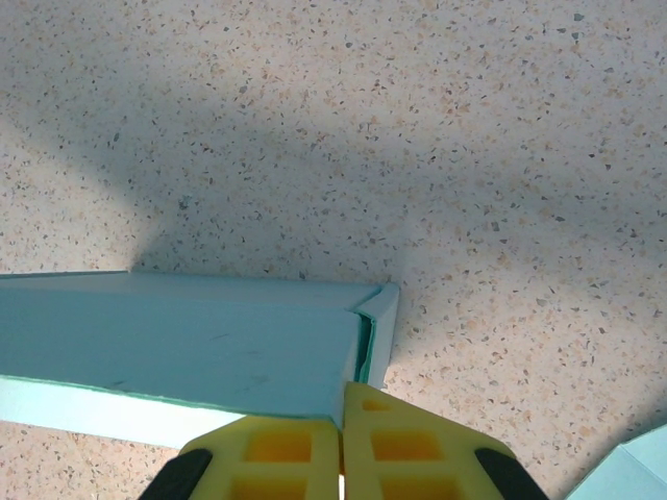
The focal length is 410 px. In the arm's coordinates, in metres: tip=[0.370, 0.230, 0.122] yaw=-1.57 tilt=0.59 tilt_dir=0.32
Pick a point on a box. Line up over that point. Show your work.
Box: at (187, 339)
Spot straight below the gripper: (381, 353)
Error right in the image: about -0.041 m
Error up in the image: about 0.014 m
Image right, in the arm's axes = (cos(yaw), sin(yaw)) = (cos(-1.57), sin(-1.57)) = (0.001, -1.000)
Image up, in the arm's axes = (-sin(yaw), cos(yaw)) = (1.000, 0.001)
Move = error right * image right + error up * image up = -0.041 * (0.001, -1.000) + 0.014 * (1.000, 0.001) = (0.014, 0.041) m
New position = tip + move = (0.370, 0.230) + (0.014, 0.041) = (0.384, 0.271) m
Length of the move = sqrt(0.014^2 + 0.041^2) = 0.043 m
Lined up before the move (within 0.02 m)? 0.043 >= 0.02, so no
